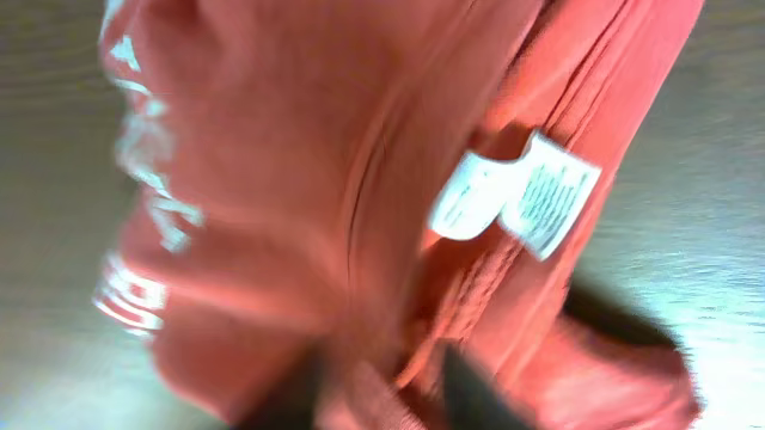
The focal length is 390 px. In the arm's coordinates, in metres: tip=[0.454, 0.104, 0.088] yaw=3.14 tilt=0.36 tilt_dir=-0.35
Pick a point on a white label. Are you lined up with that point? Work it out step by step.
White label: pixel (532, 190)
Going straight down, the gripper lands at: (422, 275)
Offset right in the image ≈ 0.032 m
Offset up in the image ≈ 0.032 m
Image right, in the arm's axes = (cos(yaw), sin(yaw)) = (cos(3.14), sin(3.14)) = (-1.000, 0.002)
Image up, in the arm's axes = (-sin(yaw), cos(yaw)) = (-0.002, -1.000)
Move = offset right × image right + offset up × image up = 0.032 × (-1.000, 0.002) + 0.032 × (-0.002, -1.000) = (-0.032, -0.032) m
New position = tip + move = (0.454, 0.104) + (-0.032, -0.032) = (0.422, 0.072) m
Length of the move = √((-0.032)² + (-0.032)²) = 0.045 m
Lined up (within 0.02 m)? 0.045 ≥ 0.02, so no
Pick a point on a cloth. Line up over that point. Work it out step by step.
Cloth: pixel (314, 105)
Going straight down, the gripper lands at: (422, 275)
Offset right in the image ≈ -0.054 m
Offset up in the image ≈ 0.056 m
Image right, in the arm's axes = (cos(yaw), sin(yaw)) = (cos(3.14), sin(3.14)) = (-1.000, 0.002)
Image up, in the arm's axes = (-sin(yaw), cos(yaw)) = (-0.002, -1.000)
Move = offset right × image right + offset up × image up = -0.054 × (-1.000, 0.002) + 0.056 × (-0.002, -1.000) = (0.054, -0.056) m
New position = tip + move = (0.454, 0.104) + (0.054, -0.056) = (0.508, 0.048) m
Length of the move = √(0.054² + (-0.056)²) = 0.078 m
Lined up already (within 0.02 m)? 0.078 ≥ 0.02, so no
